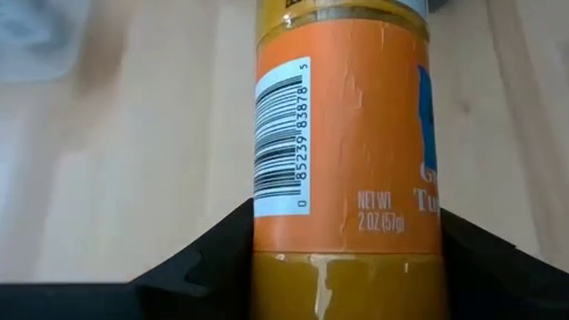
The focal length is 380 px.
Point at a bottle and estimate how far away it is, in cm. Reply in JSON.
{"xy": [350, 287], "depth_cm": 6.6}
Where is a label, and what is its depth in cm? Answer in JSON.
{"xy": [354, 206], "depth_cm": 7.0}
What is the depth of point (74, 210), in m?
0.314
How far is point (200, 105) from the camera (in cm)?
33.0
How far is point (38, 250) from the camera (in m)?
0.306
